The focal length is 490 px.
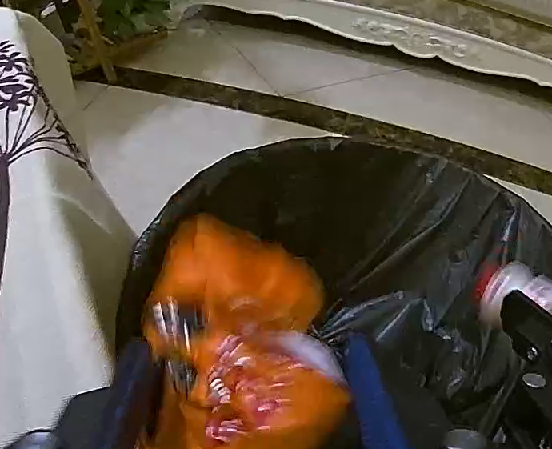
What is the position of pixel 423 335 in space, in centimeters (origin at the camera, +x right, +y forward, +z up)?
(9.5, 30.0, -7.1)

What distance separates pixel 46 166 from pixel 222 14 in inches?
61.94

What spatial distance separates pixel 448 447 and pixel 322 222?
0.276 m

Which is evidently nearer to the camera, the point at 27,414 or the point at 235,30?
the point at 27,414

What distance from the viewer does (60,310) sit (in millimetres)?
139

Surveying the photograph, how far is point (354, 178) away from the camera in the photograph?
33.2 centimetres

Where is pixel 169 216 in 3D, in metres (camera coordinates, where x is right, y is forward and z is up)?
(-0.059, 0.266, 0.004)

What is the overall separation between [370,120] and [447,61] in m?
0.359

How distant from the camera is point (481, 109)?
1.329m

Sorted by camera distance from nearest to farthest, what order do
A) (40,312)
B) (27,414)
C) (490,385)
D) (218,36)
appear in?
(27,414)
(40,312)
(490,385)
(218,36)

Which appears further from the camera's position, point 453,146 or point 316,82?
point 316,82

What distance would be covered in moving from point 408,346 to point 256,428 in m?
0.226

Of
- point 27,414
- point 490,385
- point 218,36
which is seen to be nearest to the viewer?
point 27,414

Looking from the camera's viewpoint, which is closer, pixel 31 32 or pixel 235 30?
pixel 31 32

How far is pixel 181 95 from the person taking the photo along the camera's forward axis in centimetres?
128.2

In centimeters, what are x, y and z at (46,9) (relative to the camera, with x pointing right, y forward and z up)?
(-65.4, 120.5, 62.4)

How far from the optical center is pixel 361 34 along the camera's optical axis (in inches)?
54.47

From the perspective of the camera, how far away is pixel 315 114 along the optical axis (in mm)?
1257

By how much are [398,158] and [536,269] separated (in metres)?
0.119

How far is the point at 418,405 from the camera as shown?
0.086 meters

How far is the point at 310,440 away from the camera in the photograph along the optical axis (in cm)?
9.4

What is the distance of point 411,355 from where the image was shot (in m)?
0.290

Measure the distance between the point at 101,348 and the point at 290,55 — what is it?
56.12 inches
